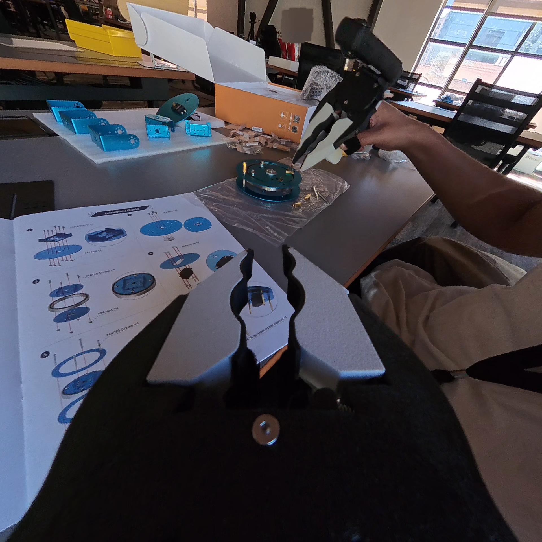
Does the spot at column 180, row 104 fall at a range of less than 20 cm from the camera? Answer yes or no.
no

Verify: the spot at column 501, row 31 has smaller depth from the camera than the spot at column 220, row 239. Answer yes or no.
no

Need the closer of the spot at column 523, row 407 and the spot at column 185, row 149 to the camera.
the spot at column 523, row 407

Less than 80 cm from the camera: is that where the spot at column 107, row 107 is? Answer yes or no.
no

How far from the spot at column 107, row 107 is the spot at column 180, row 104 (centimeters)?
approximately 149.1 cm

